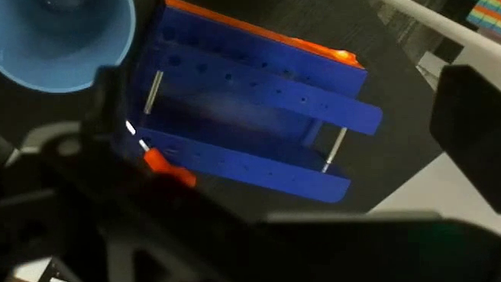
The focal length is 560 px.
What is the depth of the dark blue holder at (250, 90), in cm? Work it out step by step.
Actual span ≈ 12.5 cm
Edge pixels: (230, 178), (276, 35)
Span in pixels = √((276 - 230)² + (178 - 35)²) = 150 px
Distance from the camera = focal length × actual span / span in pixels = 560 × 12.5 / 150 = 46.7 cm
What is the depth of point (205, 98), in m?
0.495
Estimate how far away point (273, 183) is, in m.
0.472
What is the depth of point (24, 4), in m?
0.408
